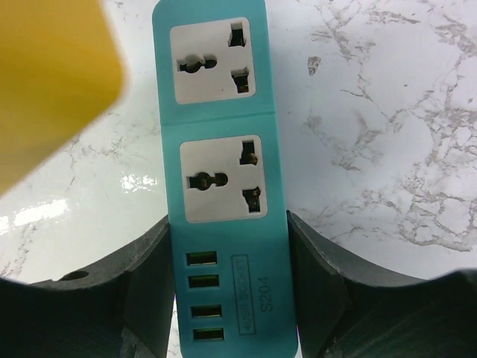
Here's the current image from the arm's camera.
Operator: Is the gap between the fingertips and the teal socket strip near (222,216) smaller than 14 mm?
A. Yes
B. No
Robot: B. No
